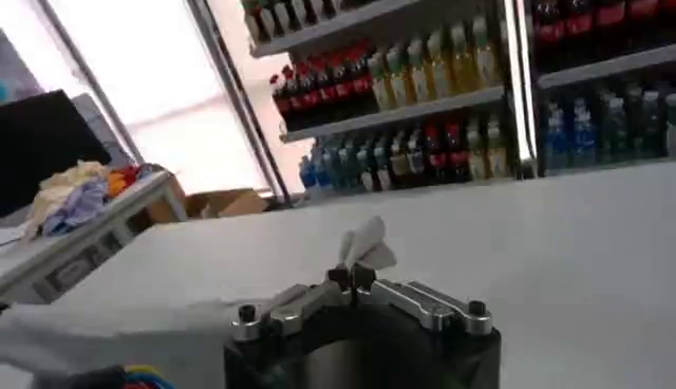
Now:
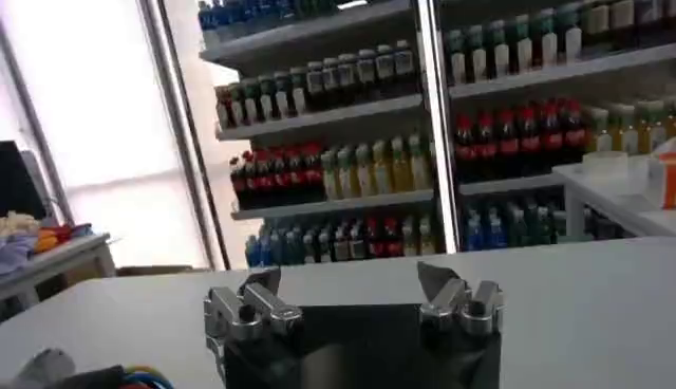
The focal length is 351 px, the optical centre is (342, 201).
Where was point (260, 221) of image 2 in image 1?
[310, 140]
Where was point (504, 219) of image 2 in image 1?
[596, 111]
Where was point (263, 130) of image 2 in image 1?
[300, 38]
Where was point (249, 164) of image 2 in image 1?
[290, 80]
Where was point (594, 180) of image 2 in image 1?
out of view
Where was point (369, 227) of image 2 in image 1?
[428, 137]
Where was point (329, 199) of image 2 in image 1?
[381, 110]
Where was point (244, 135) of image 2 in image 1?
[280, 48]
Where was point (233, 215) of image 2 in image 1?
[282, 137]
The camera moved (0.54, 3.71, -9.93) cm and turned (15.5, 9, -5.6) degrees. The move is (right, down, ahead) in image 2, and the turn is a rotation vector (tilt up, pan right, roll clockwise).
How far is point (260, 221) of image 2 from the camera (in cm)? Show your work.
Match in image 1: (310, 140)
Lens distortion: small
With the camera's turn undone = (310, 140) rotated by (-15.5, -9, 5.6) degrees = (255, 230)
Parallax in y = 230 - 221 = 9 px, too small to triangulate
Estimated depth ≈ 229.5 cm
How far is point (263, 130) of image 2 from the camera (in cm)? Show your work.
Match in image 1: (300, 38)
Lens distortion: small
With the camera's turn undone = (300, 38) rotated by (-15.5, -9, 5.6) degrees = (259, 134)
Parallax in x = 259 - 263 = -4 px, too small to triangulate
Estimated depth ≈ 148.8 cm
